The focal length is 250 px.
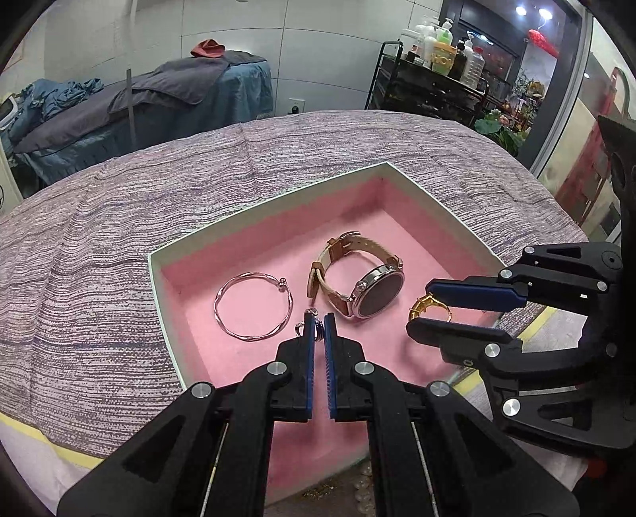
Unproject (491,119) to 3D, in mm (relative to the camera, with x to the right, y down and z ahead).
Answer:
(1771, -1404, 1721)

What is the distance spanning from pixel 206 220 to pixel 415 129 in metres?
0.359

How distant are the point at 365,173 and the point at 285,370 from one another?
0.162 m

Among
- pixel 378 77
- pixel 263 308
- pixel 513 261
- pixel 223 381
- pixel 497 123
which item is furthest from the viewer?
pixel 497 123

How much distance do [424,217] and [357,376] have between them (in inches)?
5.92

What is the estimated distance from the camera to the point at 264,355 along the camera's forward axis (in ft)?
0.466

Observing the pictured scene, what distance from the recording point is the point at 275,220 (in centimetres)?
16.8

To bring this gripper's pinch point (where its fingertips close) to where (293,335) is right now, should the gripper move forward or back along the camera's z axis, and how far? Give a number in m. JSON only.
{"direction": "forward", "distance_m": 0.022}

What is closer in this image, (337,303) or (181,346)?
(181,346)

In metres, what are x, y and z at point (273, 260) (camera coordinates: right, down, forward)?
(-0.033, 0.003, 0.183)

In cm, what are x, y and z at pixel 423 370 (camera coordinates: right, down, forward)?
(7.1, 7.5, 13.9)

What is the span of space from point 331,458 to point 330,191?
0.595 ft

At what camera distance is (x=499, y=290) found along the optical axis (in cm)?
9.9

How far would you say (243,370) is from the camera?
0.134m

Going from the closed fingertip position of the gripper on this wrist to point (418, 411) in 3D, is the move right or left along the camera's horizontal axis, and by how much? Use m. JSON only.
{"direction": "right", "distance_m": 0.033}

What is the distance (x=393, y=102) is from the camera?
68.2 cm

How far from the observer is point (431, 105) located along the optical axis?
0.657m

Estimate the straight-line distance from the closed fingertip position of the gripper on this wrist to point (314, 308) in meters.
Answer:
0.032

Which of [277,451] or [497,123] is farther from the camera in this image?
[497,123]

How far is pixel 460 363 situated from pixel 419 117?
0.470 meters

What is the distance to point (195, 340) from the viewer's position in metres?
0.141

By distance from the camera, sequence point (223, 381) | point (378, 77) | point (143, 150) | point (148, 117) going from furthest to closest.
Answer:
1. point (378, 77)
2. point (148, 117)
3. point (143, 150)
4. point (223, 381)

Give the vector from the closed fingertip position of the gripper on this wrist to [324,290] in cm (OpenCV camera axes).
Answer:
(0.5, -1.3, 2.7)

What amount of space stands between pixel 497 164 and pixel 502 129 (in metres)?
2.261

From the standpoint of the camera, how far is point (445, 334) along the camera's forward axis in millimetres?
100

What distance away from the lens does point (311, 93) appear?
109.0 centimetres
